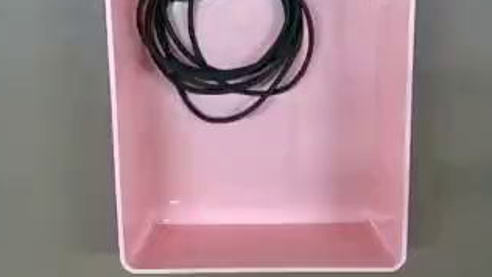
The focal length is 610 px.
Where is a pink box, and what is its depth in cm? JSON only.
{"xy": [296, 187], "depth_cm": 59.9}
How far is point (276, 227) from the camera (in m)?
0.60
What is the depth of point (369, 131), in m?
0.59
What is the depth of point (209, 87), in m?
0.57
